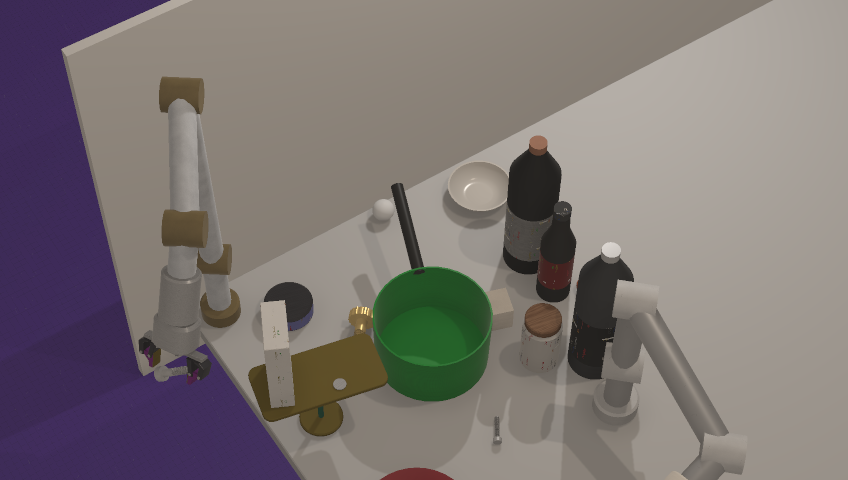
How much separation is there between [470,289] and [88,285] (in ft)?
3.904

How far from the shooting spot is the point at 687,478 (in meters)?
2.414

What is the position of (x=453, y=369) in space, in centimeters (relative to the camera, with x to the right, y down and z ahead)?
(4.8, 21.1, 268.6)

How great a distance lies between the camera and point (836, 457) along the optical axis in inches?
106.42

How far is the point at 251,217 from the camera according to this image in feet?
10.938

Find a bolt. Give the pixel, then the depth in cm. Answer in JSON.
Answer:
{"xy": [165, 373], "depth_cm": 240.5}

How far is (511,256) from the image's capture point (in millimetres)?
2897

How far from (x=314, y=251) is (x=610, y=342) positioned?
577 millimetres

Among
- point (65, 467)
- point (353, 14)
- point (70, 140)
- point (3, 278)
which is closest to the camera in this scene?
point (353, 14)

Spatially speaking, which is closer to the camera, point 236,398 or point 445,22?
point 445,22

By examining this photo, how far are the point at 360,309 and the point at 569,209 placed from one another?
400 mm

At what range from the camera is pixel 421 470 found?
2.663 metres

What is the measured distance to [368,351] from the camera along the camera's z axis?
2.662 metres

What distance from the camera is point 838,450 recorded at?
2.711 m

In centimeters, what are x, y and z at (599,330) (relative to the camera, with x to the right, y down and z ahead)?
(28.5, 14.7, 266.9)

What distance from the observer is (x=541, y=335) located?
8.863ft

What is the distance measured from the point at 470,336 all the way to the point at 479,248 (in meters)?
0.193

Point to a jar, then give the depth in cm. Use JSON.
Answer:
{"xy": [541, 338], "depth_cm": 271.0}

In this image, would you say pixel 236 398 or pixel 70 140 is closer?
pixel 236 398
